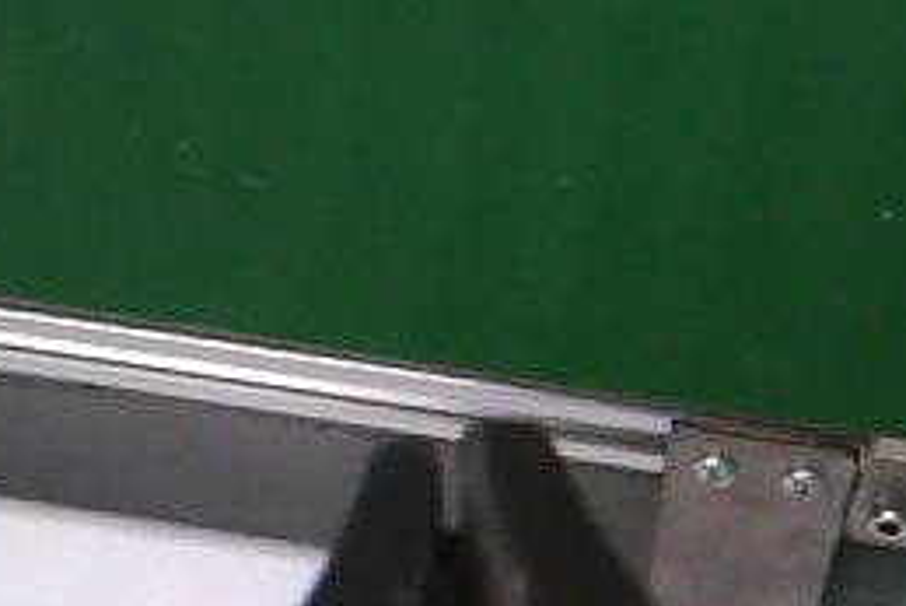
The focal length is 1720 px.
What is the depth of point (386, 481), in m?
0.104
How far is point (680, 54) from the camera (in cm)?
36.8
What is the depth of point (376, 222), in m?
0.336
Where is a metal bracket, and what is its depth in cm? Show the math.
Location: (753, 502)
Edge pixels: (659, 516), (835, 546)
Size in pixels = √((835 - 659)² + (546 - 516)²) = 179 px
Actual size ≈ 3.3 cm
Depth = focal length · actual size / size in pixels = 1720 · 3.3 / 179 = 31.7 cm
